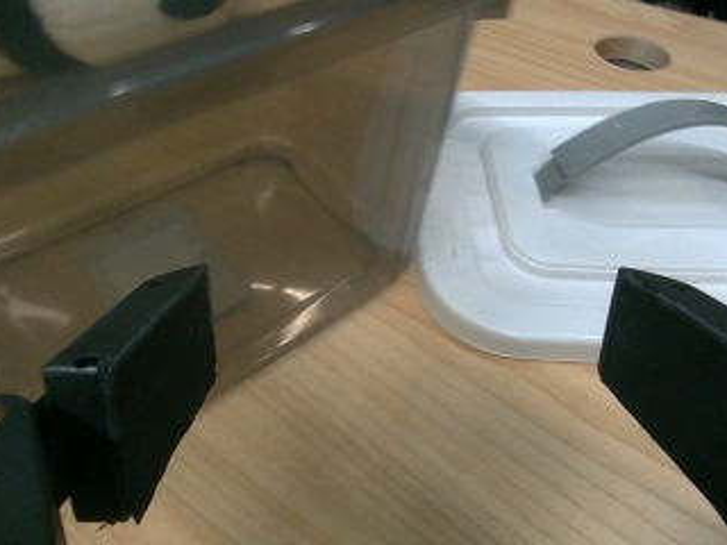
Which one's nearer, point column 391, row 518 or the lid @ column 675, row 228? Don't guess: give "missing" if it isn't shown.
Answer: point column 391, row 518
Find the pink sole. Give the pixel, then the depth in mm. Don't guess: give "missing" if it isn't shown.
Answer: missing
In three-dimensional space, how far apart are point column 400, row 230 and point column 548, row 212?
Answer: about 69 mm
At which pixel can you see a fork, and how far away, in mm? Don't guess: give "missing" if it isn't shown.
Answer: missing
